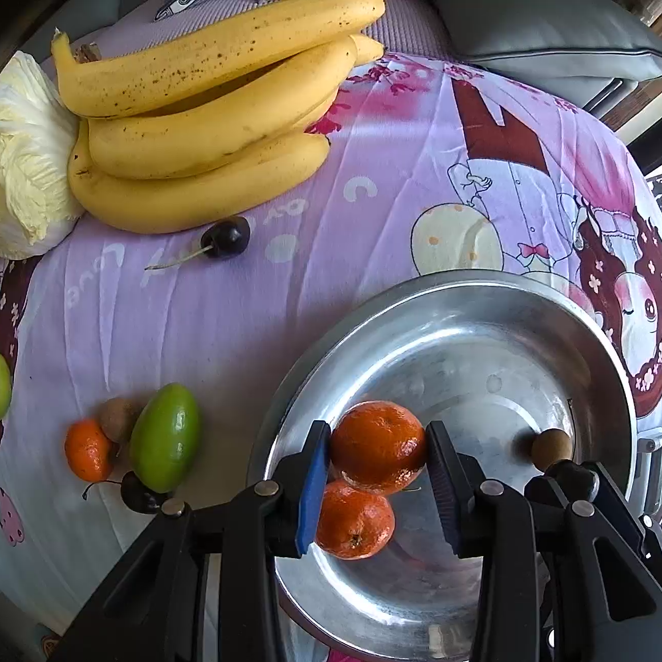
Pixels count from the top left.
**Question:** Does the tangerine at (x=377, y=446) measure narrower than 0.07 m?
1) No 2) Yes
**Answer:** 2)

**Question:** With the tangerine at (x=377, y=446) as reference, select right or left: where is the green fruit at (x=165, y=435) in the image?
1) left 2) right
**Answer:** 1)

